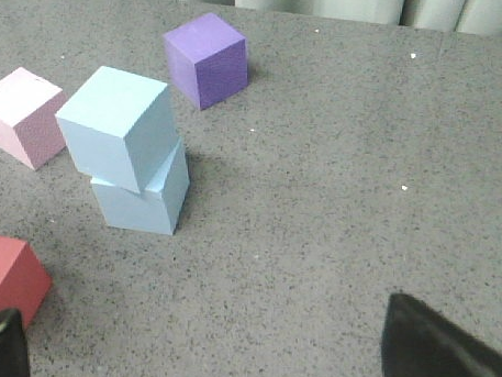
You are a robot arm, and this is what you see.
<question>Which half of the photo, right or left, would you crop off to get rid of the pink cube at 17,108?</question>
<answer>left</answer>
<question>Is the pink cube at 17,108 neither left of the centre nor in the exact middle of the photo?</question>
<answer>no</answer>
